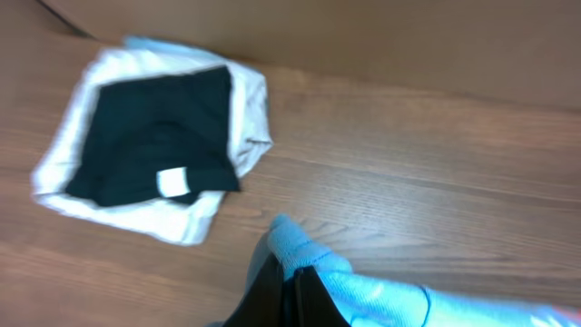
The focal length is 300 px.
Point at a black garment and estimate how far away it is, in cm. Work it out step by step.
Position in the image: (158, 131)
Opposite edges: (84, 145), (228, 133)
Apparent size = sqrt((228 - 84)**2 + (145 - 133)**2) = 144 px
True size ~ 17.1 cm
Depth = focal length * true size / apparent size = 300 * 17.1 / 144 = 35.6 cm
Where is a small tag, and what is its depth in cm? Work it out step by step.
Position in the image: (172, 186)
Opposite edges: (157, 185), (186, 179)
Apparent size = sqrt((186 - 157)**2 + (185 - 179)**2) = 30 px
True size ~ 3.5 cm
Depth = focal length * true size / apparent size = 300 * 3.5 / 30 = 35.0 cm
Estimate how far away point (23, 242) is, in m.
0.445
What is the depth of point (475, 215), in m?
0.440
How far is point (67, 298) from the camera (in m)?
0.422
